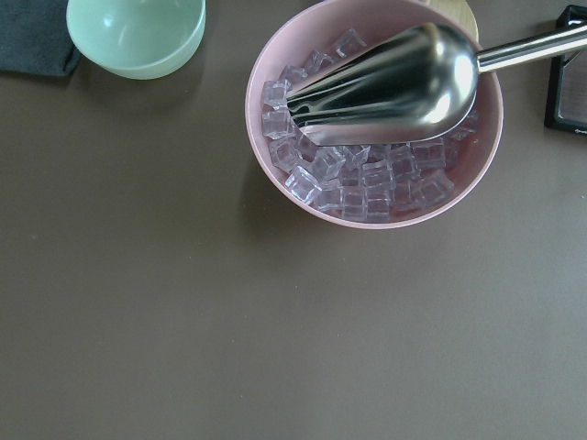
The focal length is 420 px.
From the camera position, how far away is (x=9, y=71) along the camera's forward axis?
0.46m

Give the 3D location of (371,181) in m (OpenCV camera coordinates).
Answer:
(0.064, -0.032, 0.357)

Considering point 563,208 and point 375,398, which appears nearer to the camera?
point 375,398

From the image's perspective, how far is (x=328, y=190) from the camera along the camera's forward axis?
355mm

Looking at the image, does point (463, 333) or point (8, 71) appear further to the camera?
point (8, 71)

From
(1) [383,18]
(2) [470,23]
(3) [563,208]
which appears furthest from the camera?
(2) [470,23]

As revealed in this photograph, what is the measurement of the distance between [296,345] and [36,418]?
245mm

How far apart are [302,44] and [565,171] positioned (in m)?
0.28

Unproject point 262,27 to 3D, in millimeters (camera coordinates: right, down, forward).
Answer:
(-34, -206, 455)

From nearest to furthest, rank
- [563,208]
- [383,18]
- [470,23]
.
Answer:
[383,18] → [563,208] → [470,23]

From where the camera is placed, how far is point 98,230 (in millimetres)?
416

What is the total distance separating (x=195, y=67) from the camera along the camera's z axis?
0.45 meters

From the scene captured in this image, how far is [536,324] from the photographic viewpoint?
0.38 metres

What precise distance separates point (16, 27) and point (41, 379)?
0.37 m

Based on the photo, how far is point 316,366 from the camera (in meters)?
0.38

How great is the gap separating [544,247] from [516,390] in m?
0.13

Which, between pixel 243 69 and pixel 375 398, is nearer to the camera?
pixel 375 398

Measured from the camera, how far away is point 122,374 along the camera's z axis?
386 millimetres

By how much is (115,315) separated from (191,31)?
295mm

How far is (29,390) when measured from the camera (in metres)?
0.39

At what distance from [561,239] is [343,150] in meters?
0.23

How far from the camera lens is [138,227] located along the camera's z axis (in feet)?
1.36

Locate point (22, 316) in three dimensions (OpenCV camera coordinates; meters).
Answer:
(-0.258, 0.093, 0.401)
